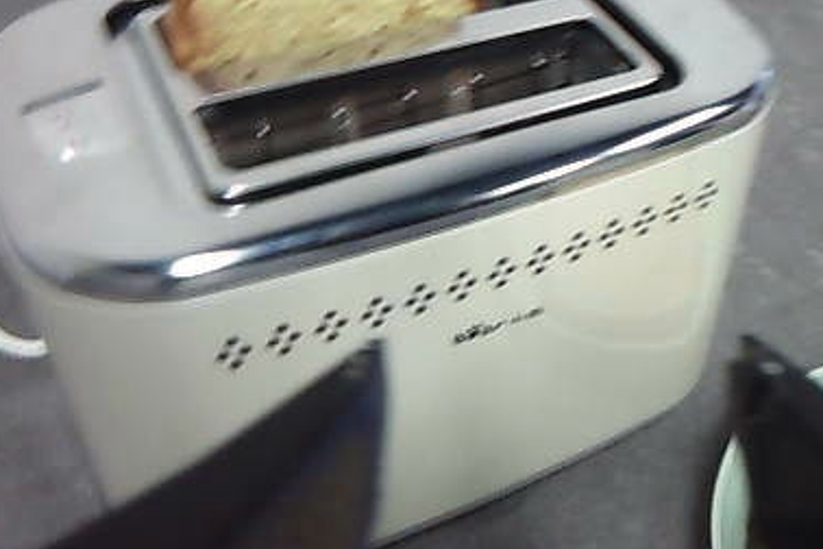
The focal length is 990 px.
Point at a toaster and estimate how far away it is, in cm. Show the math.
Location: (504, 203)
Opposite edges: (27, 301), (748, 179)
Size in pixels = √((748 - 27)² + (301 - 179)²) = 731 px
Physical size ≈ 22.4 cm
Distance = focal length · physical size / size in pixels = 990 · 22.4 / 731 = 30.3 cm
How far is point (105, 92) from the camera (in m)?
0.310
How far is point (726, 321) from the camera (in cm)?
49.4
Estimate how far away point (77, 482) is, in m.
0.408
